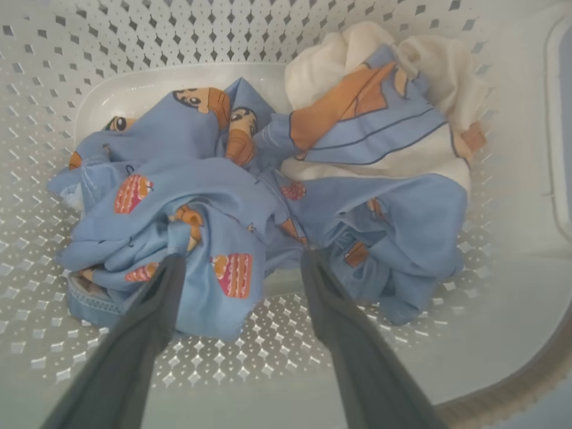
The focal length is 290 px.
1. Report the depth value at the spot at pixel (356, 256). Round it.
17 centimeters, roughly.
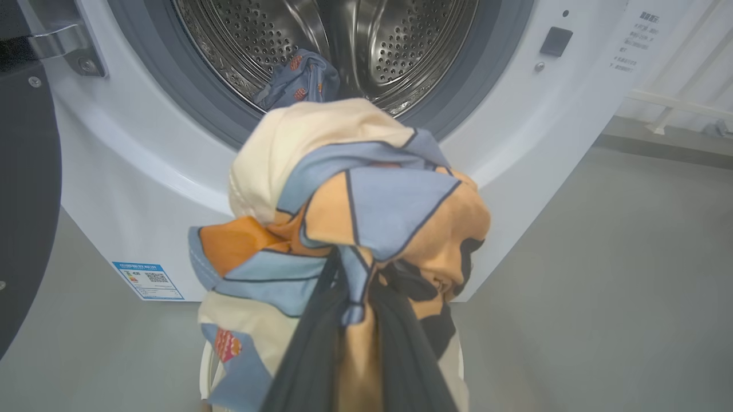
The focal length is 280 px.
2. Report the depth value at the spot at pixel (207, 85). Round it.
26 centimeters, roughly.
